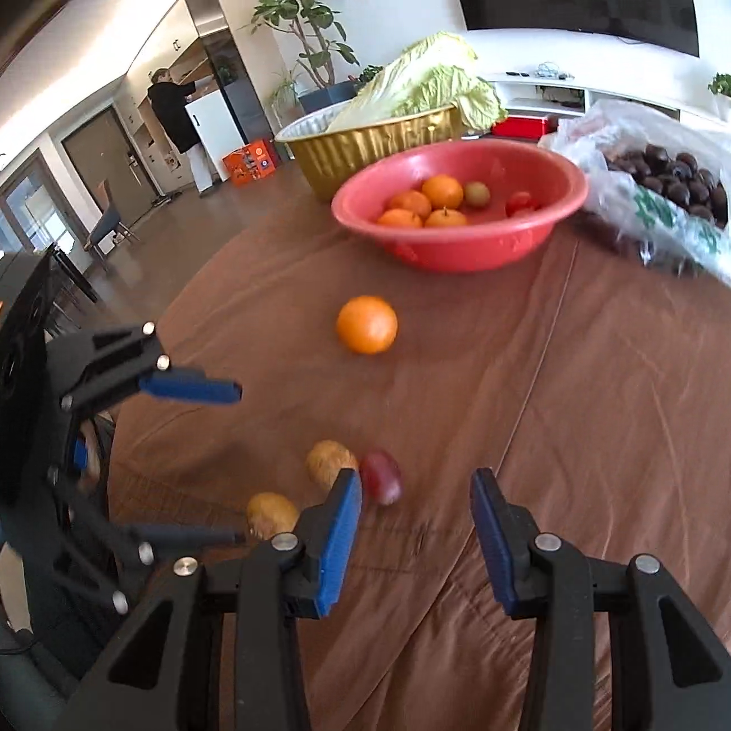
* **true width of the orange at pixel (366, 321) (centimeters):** 3.7
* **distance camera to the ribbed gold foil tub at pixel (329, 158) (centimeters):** 29.5
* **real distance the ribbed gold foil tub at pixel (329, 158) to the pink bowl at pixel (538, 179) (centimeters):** 21.3
